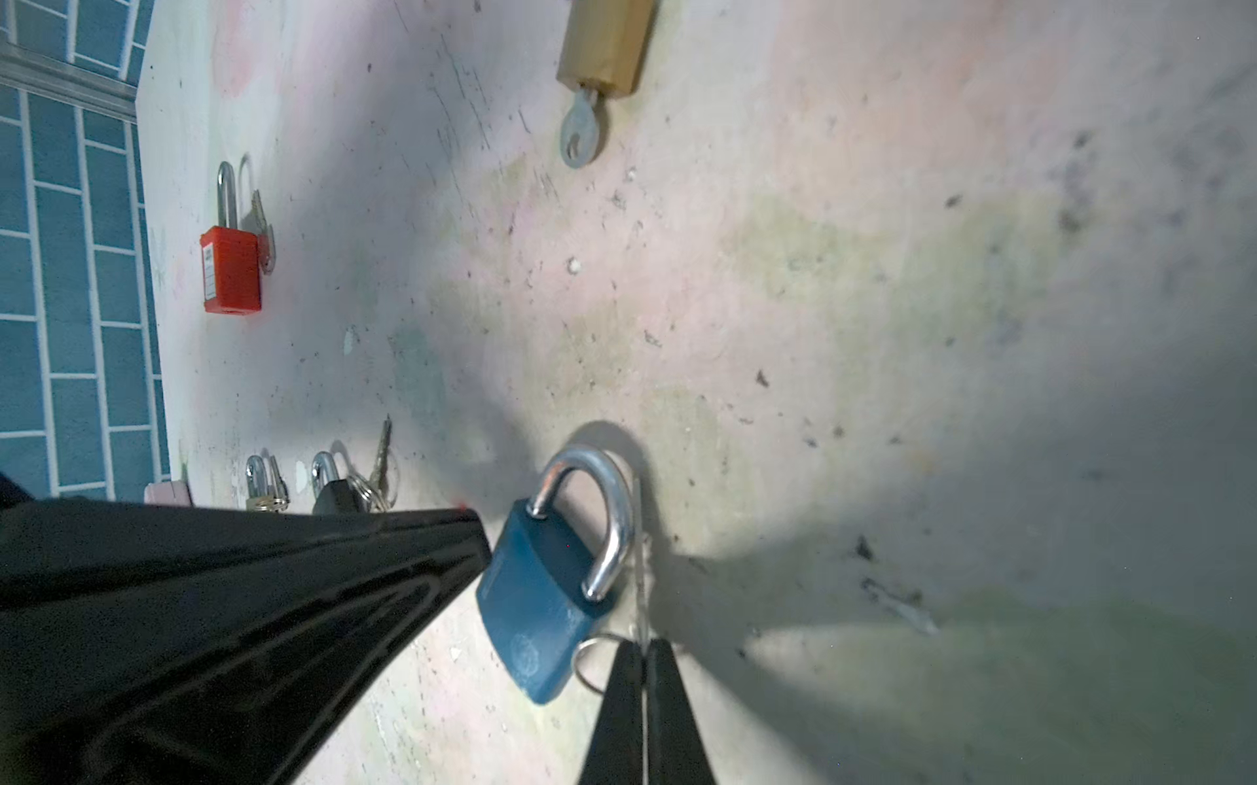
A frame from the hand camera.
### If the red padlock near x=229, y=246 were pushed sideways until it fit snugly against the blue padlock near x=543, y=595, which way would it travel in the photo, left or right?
Right.

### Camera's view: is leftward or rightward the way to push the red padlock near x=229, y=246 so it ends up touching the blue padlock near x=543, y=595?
Rightward.

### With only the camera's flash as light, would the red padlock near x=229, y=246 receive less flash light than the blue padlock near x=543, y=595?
Yes.

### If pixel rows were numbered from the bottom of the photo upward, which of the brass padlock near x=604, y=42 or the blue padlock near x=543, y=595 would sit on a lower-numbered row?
The blue padlock.

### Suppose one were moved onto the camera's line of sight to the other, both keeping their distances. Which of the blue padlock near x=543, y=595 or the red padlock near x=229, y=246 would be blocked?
The red padlock.

